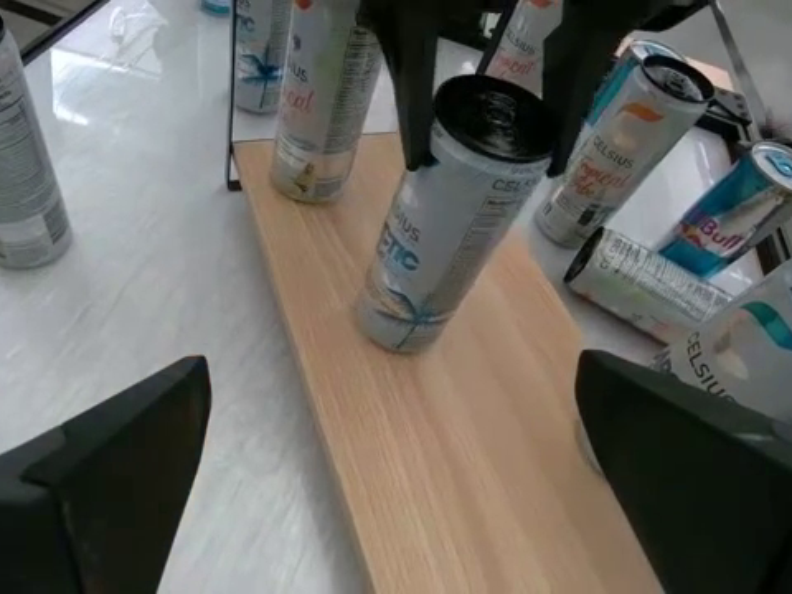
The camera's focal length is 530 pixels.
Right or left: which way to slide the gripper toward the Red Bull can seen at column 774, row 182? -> right
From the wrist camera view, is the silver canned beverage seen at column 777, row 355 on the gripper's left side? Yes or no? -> no
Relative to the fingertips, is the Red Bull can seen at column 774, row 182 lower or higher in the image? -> higher
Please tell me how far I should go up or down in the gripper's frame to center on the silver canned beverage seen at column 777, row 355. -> down by 37mm
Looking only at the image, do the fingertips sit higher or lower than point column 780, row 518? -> higher
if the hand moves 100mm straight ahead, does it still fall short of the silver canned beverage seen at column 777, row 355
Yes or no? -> no
